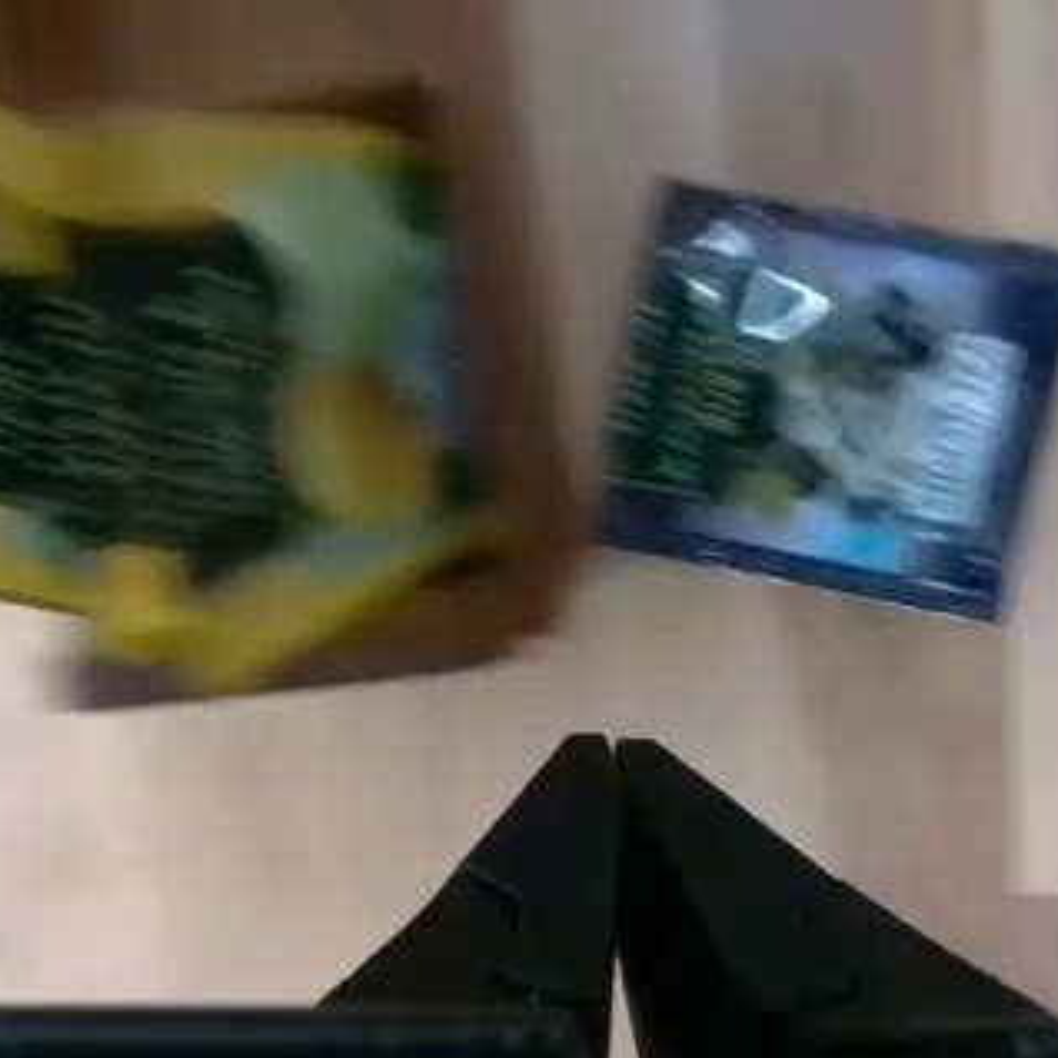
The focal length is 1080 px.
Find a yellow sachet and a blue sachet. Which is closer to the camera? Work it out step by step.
Yellow sachet: pixel (94, 400), depth ≈ 14.1 cm
Blue sachet: pixel (840, 397), depth ≈ 18.9 cm
Compare the depths: 14.1 < 18.9
Answer: yellow sachet
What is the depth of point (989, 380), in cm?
18.6
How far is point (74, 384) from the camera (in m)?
0.140
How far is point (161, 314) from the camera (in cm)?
14.3
